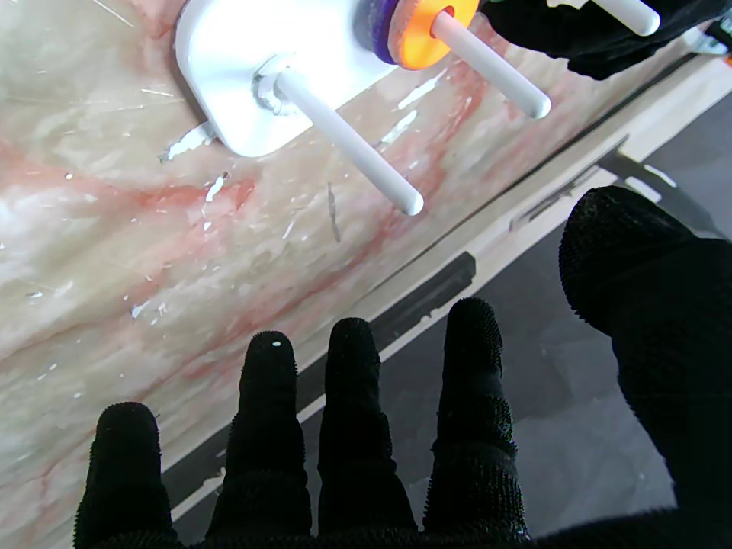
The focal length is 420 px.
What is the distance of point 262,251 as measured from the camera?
0.317m

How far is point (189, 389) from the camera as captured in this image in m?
0.431

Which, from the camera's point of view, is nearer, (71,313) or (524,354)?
(71,313)

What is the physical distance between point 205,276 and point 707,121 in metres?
0.862

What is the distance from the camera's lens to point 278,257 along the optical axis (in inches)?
13.40

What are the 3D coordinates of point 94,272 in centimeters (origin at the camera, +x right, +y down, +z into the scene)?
(-14.3, -0.1, 21.7)

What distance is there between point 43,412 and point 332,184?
0.258 m

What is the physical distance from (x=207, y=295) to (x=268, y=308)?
4.08 inches

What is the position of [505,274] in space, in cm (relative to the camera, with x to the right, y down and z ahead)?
(20.1, 0.1, 60.3)

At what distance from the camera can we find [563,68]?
17.50 inches

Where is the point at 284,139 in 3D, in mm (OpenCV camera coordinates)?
(-44, -73, 226)

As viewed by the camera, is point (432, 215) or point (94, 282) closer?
point (94, 282)

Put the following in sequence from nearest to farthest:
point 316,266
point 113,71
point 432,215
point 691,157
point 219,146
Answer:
point 113,71 < point 219,146 < point 316,266 < point 432,215 < point 691,157

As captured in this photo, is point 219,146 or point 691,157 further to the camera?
point 691,157

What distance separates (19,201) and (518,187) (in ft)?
2.105

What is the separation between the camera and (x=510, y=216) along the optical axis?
25.44 inches

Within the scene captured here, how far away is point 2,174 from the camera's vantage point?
0.150 m

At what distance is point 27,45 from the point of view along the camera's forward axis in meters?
0.126

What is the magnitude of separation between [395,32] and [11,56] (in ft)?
0.465

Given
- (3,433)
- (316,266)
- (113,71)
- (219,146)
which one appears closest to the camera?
(113,71)

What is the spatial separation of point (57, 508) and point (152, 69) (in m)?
0.495

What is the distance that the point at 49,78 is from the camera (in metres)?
0.137

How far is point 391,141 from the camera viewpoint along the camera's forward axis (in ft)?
1.050
